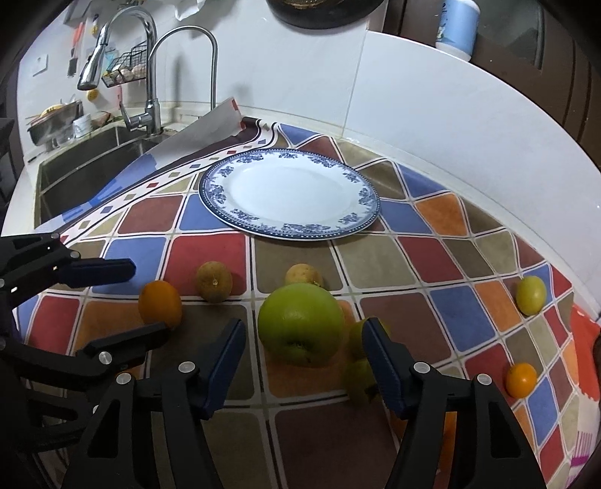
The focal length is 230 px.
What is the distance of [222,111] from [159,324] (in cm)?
39.3

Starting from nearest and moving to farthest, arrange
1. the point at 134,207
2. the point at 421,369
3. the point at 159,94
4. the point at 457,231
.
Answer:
1. the point at 421,369
2. the point at 134,207
3. the point at 457,231
4. the point at 159,94

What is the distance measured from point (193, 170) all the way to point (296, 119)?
0.212m

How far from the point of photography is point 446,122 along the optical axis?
0.814 feet

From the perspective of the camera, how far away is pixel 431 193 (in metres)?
0.294

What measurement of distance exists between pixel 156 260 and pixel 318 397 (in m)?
0.169

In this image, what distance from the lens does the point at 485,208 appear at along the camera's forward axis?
0.274 m

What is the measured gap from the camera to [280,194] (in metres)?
0.265

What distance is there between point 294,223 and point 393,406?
184mm

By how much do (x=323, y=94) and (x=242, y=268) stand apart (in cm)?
32.8

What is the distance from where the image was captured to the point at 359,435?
0.350 feet

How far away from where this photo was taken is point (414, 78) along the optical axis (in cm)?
23.1

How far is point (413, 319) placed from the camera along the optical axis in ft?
0.562

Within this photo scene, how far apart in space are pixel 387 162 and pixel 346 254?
191mm

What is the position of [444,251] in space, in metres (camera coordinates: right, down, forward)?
(0.172, -0.009, 0.245)

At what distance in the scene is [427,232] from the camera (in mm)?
266

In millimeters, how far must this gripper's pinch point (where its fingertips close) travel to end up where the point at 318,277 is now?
43

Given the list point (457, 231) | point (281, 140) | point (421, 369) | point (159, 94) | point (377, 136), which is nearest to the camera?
point (421, 369)

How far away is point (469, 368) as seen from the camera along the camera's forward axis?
14.2cm

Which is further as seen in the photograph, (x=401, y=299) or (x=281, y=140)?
(x=281, y=140)

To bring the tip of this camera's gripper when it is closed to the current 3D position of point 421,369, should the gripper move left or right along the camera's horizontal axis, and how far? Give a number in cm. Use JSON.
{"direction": "right", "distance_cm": 4.2}

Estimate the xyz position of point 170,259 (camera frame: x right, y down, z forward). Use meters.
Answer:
(-0.115, 0.000, 0.176)

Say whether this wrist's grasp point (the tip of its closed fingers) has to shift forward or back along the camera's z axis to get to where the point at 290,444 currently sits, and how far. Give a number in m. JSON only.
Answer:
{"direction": "back", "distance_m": 0.030}

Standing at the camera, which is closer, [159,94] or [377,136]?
[377,136]

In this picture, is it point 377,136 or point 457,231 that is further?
point 377,136

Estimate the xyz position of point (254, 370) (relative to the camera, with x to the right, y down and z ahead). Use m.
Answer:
(-0.030, 0.068, 0.128)

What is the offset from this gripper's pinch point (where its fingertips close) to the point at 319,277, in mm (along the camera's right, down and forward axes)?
(10, -24, 35)
